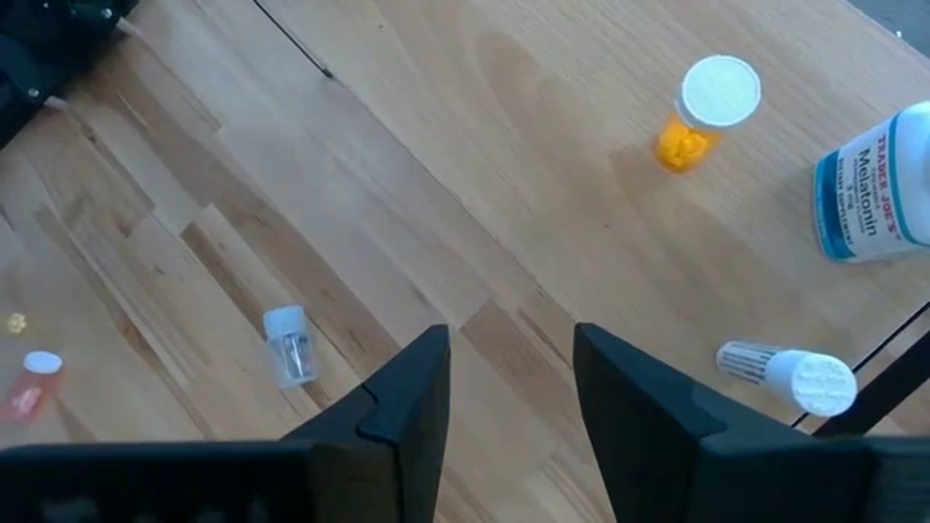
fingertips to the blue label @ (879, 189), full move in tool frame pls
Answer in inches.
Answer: right 5.2 in, up 0.9 in, forward 2.7 in
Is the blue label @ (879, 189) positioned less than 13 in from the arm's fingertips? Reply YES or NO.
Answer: YES
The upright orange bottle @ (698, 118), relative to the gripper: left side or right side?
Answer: right
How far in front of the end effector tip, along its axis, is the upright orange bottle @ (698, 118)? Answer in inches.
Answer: 3.1 in
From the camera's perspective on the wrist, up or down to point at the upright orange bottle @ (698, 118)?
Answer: up
